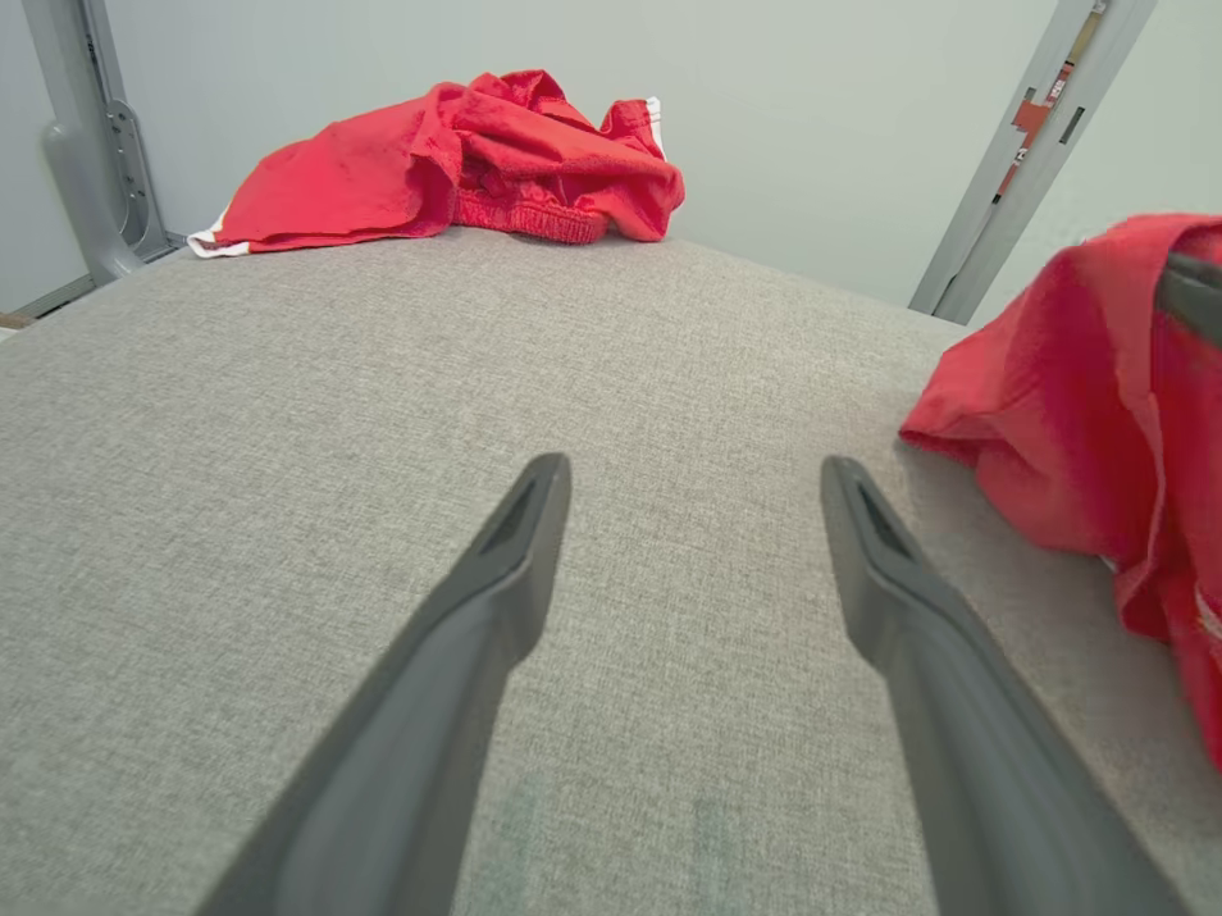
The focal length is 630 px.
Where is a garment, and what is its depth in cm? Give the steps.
Location: (479, 155)
Endpoints: (431, 88), (436, 231)
Span in pixels = √((436 - 431)² + (231 - 88)²) = 143 px
Real span ≈ 8.4 cm
Depth = focal length · real span / span in pixels = 630 · 8.4 / 143 = 37.0 cm
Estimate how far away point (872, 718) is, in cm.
18.5
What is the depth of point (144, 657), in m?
0.15
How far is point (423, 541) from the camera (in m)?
0.20
